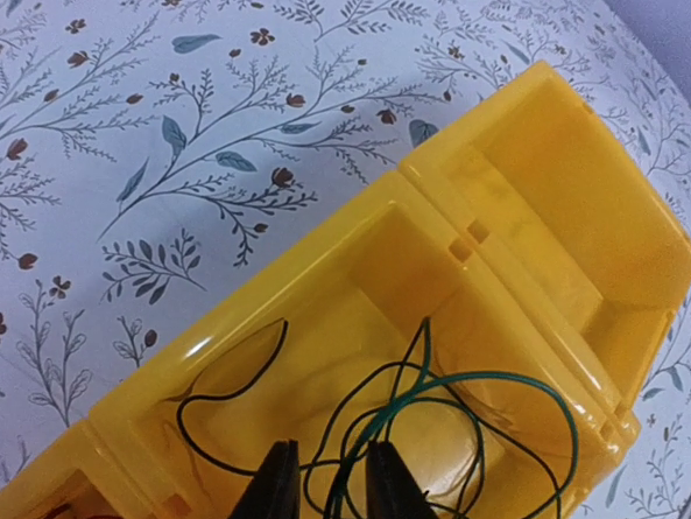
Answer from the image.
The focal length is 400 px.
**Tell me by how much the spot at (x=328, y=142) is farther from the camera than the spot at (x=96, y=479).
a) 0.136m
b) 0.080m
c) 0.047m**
a) 0.136m

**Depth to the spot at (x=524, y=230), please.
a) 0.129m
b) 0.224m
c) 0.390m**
b) 0.224m

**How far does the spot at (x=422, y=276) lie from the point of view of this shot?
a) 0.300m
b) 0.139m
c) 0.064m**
b) 0.139m

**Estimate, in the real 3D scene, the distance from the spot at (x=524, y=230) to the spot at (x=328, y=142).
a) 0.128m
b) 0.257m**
a) 0.128m

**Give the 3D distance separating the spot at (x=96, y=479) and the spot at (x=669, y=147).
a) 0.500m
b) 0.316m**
a) 0.500m

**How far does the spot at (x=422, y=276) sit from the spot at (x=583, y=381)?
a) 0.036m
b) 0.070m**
b) 0.070m

